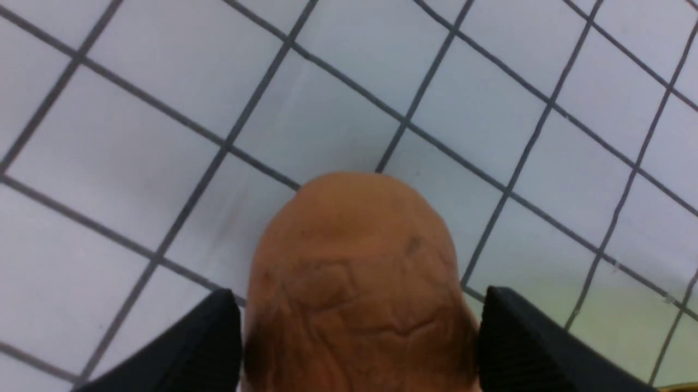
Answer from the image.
The point at [17, 199] lies at roughly 134 millimeters from the camera.
The straight-line distance between the point at [489, 177] and the point at [17, 199] is 148 millimeters.
Along the camera's viewing axis, the point at [289, 107] is 158 millimeters out.
From the viewpoint of this photo, the point at [13, 100] is 134 millimeters away.
The 3D distance between the point at [146, 360] and the point at [535, 194] comes to 149 millimeters.
